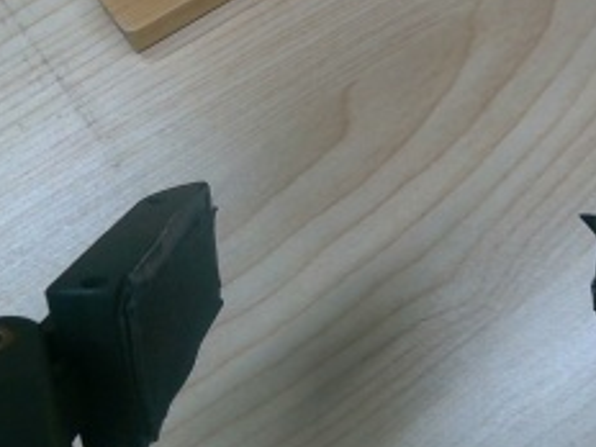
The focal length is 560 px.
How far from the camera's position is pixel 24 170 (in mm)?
173

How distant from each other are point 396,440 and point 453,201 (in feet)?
0.23

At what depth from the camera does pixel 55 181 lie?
171mm

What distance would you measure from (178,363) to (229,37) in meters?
0.12

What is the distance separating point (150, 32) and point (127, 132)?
0.102 feet

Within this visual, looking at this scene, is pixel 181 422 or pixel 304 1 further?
pixel 304 1

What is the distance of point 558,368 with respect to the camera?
0.498 feet

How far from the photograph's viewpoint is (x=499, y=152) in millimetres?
169

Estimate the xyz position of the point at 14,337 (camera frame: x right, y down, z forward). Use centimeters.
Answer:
(-3.6, 1.5, 7.5)

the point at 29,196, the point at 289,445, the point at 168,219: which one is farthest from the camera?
the point at 29,196

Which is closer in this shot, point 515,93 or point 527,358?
point 527,358

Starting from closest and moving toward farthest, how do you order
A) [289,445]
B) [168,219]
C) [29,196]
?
[168,219], [289,445], [29,196]

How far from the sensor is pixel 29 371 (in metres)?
0.07

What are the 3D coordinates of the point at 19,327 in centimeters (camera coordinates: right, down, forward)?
(-3.6, 1.4, 7.7)

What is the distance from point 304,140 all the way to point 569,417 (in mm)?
112

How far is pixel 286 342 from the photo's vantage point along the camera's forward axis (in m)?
0.16

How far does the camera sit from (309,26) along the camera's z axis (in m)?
0.18

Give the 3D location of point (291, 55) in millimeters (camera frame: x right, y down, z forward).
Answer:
(-1, -53, 179)

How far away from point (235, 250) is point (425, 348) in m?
0.06

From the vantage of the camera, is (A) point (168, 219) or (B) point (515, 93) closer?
(A) point (168, 219)

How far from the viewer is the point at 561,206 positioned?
164 millimetres

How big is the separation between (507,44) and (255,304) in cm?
11.7

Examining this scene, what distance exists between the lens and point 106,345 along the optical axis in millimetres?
76
